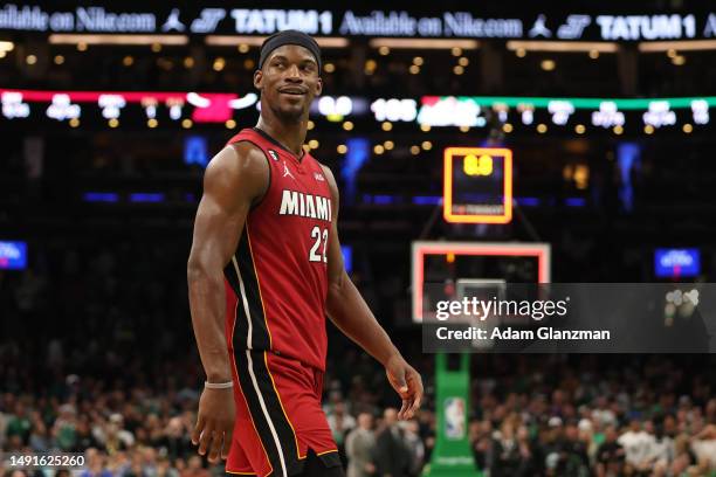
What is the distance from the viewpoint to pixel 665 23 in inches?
1168

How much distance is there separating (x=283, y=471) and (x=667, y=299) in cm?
497

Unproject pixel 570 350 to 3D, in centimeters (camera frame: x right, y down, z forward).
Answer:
(135, 71, 830)

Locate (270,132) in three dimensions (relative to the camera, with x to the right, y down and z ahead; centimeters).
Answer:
(-34, -41, 504)

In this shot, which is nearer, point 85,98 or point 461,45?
point 85,98

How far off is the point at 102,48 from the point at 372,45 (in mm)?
6623

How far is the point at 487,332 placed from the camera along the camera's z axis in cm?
873

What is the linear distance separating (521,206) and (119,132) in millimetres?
8881

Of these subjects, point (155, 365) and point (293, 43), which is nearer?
point (293, 43)

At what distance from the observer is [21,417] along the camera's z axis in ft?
65.9

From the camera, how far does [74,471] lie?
1080 cm

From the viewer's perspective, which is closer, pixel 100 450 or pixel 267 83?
pixel 267 83

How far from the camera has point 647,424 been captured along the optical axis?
63.2ft

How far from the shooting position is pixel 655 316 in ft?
29.4

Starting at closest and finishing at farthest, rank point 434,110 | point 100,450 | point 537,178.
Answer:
point 100,450, point 434,110, point 537,178

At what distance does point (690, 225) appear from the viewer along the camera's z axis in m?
29.7

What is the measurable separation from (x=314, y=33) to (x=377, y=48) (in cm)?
362

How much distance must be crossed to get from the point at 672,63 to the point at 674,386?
1044 centimetres

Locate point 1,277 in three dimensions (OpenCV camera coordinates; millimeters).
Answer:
(-8333, 917, 30547)

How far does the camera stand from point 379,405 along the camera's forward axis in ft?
76.4

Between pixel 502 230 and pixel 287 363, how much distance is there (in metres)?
12.9

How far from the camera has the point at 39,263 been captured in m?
30.7

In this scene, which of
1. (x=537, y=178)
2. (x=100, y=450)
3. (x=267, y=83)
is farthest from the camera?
(x=537, y=178)
